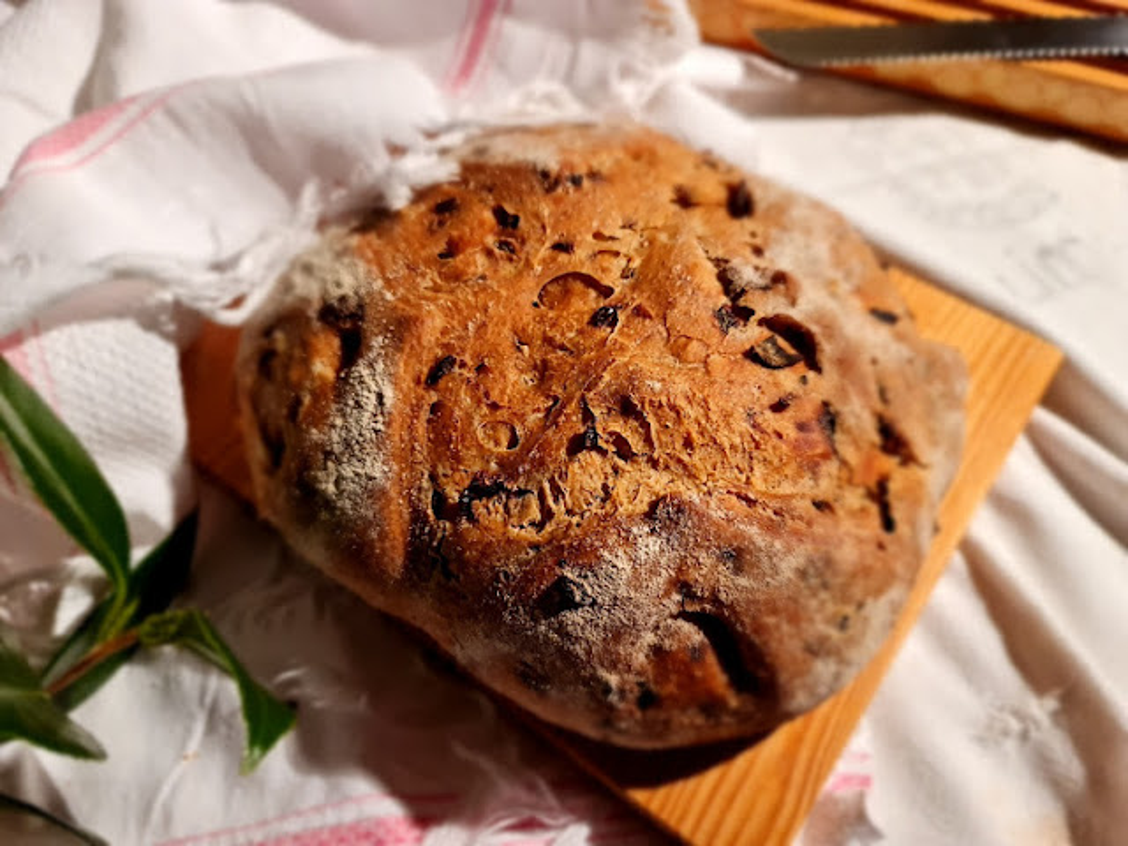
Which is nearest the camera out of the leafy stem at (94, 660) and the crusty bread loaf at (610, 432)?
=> I'd say the crusty bread loaf.
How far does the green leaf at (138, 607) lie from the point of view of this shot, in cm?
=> Estimated at 44.8 centimetres.
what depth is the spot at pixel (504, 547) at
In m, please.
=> That's 0.372 metres.
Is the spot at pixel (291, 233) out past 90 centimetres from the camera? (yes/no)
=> no
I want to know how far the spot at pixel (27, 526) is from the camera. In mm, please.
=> 443 millimetres, roughly.
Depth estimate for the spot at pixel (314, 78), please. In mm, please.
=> It's 452 millimetres away.
